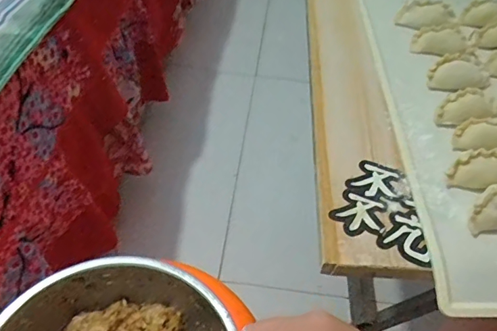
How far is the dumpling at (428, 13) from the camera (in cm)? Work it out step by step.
Edge pixels: (396, 14), (455, 16)
Physical size ≈ 6.0 cm
Size in the image = √((455 - 396)² + (16 - 14)²) = 59 px
Focal length ≈ 470 px
Depth = focal length · physical size / size in the image = 470 · 6.0 / 59 = 47.8 cm
